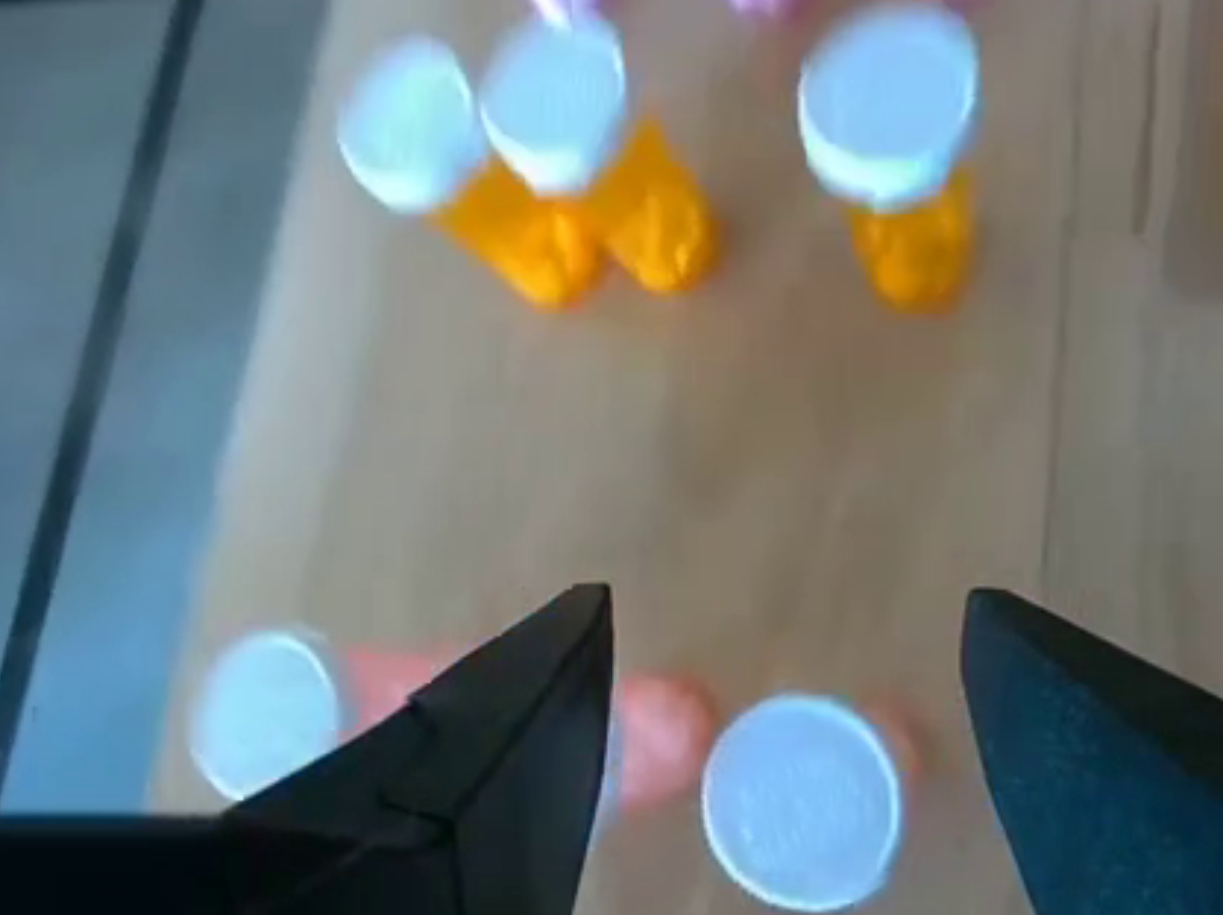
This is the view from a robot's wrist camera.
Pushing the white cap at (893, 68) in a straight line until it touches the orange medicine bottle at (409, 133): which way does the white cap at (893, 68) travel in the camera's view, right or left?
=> Left
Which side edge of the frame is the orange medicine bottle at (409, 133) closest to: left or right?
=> Left
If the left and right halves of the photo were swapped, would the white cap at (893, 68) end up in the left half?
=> Yes
